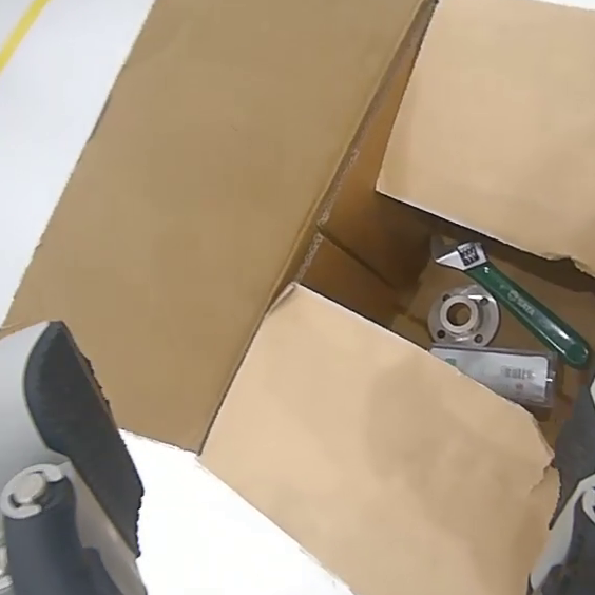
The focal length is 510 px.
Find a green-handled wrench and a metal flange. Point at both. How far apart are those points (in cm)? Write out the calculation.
Green-handled wrench: at (522, 303), depth ~ 35.8 cm
Metal flange: at (461, 314), depth ~ 39.0 cm
Offset in the image plane ~ 3.6 cm
Depth offset = 39.0 - 35.8 = 3.2 cm
Distance = sqrt(offset in the image plane**2 + depth offset**2) = sqrt(3.6**2 + 3.2**2) = 4.8 cm
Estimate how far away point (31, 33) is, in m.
1.809
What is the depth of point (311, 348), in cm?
27.6
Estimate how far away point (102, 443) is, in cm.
10.0
